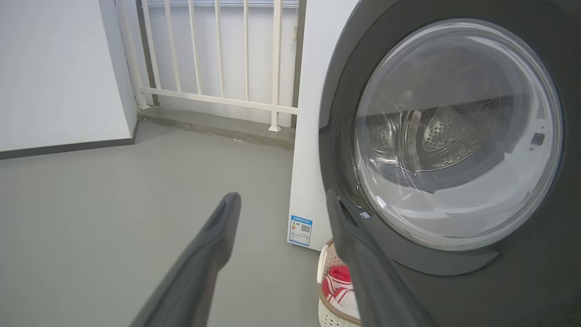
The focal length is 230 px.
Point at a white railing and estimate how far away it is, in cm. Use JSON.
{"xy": [276, 72], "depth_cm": 118.2}
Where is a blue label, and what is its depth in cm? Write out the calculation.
Position in the image: (301, 230)
Edges: (288, 229), (310, 233)
Span in the image = sqrt((310 - 288)^2 + (233 - 229)^2) = 22 px
Actual span: about 6.5 cm
Depth = focal length * actual span / span in the image = 230 * 6.5 / 22 = 68.0 cm
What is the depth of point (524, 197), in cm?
43.1
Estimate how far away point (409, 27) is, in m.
0.366
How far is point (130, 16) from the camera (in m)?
1.334
